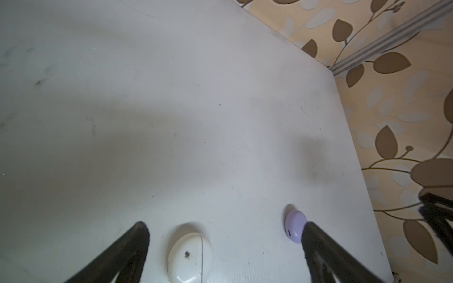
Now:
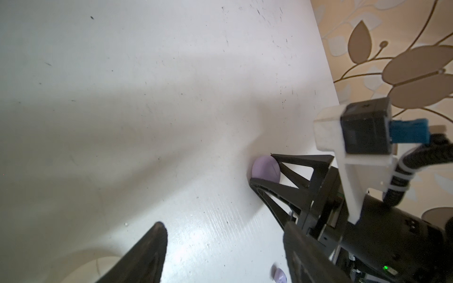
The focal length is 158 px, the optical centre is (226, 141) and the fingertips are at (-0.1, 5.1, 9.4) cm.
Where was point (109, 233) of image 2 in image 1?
[201, 220]
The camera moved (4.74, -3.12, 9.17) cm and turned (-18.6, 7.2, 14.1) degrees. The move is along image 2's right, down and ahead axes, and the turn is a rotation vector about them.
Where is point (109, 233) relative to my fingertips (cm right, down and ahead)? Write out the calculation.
Same point in image 1: (201, 220)
Lens distortion: small
Without the rotation = (201, 220) rotated by (18.6, -7.2, -14.1) degrees = (196, 170)
Parallax in x = 196 - 109 = 87 px
Pixels from centre = 196 - 226 = -30 px
Depth = (focal length * move right - pixels from centre * move ahead) / parallax = (158 * 4.74 - (-30) * 9.17) / 87 = (748.92 - (-275.1)) / 87 = 1024.02 / 87 = 11.8 cm
Right of the camera: about -8.8 cm
Down from the camera: about 6.5 cm
From the fingertips = (right, down, depth) - fingertips = (-8.8, 6.5, 11.8) - (-0.1, 5.1, 9.4) = (-8.7, 1.4, 2.4) cm
Between the fingers? no
